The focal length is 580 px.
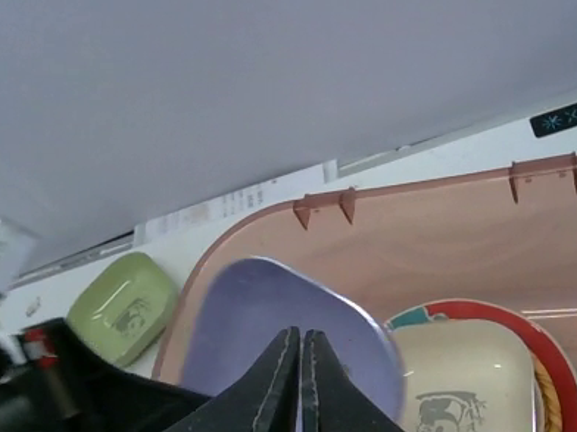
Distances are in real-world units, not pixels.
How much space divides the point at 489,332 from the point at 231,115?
0.415 m

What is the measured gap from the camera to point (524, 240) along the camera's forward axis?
0.457 meters

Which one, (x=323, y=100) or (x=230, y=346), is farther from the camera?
(x=323, y=100)

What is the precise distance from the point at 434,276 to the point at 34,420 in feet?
1.211

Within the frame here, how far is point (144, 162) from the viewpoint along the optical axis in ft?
2.552

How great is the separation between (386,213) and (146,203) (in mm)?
459

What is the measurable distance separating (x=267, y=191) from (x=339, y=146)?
0.374 ft

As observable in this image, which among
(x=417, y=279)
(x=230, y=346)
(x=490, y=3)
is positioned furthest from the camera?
(x=490, y=3)

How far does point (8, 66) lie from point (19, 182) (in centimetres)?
18.5

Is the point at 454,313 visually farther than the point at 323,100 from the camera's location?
No

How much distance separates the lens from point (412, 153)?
0.719 metres

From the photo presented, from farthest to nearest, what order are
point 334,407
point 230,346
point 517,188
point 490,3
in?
point 490,3
point 517,188
point 230,346
point 334,407

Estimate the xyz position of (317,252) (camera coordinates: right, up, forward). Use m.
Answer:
(0.026, -0.033, 0.522)

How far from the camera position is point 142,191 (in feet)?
2.683

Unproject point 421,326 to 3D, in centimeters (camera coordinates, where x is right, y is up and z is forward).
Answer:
(11.4, -9.5, 48.2)

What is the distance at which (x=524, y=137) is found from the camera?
63.1 cm

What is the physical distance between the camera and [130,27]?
2.076ft

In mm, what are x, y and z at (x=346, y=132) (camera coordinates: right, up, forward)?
(74, 103, 734)

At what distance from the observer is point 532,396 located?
1.298 ft

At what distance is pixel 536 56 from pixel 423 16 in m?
0.141

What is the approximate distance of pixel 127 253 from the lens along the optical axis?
0.844m

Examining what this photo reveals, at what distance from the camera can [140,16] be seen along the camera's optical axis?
2.047ft

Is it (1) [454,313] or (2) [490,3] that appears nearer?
(1) [454,313]
